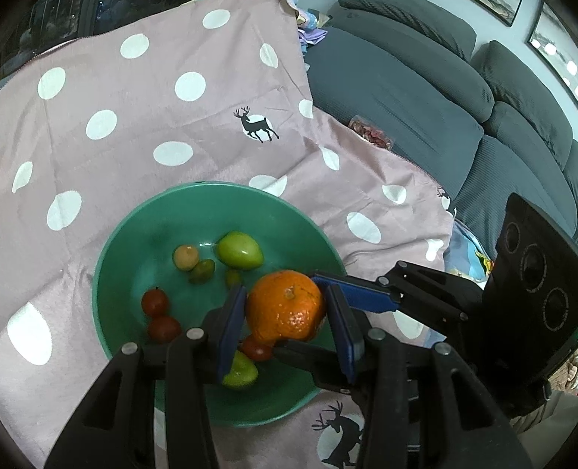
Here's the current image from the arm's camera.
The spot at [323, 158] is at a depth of forty-five centimetres.
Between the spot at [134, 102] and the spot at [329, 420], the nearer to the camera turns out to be the spot at [329, 420].
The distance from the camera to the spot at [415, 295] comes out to twelve centimetres.
